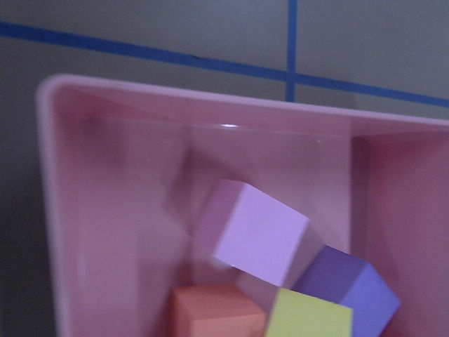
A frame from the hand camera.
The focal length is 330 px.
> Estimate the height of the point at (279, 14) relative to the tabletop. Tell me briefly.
Its height is 0.0 centimeters.
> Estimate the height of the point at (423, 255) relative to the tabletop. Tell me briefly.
It's 6.7 centimeters up.
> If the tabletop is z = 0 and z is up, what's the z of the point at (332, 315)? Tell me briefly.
Its height is 9.6 centimeters.
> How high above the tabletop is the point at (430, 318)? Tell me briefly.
Its height is 7.9 centimeters.
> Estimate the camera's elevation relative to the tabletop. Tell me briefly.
It's 28.7 centimeters up.
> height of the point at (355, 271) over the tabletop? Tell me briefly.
Its height is 5.9 centimeters.
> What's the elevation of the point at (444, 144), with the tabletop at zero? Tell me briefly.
Its height is 7.8 centimeters.
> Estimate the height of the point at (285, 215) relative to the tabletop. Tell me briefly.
Its height is 6.2 centimeters.
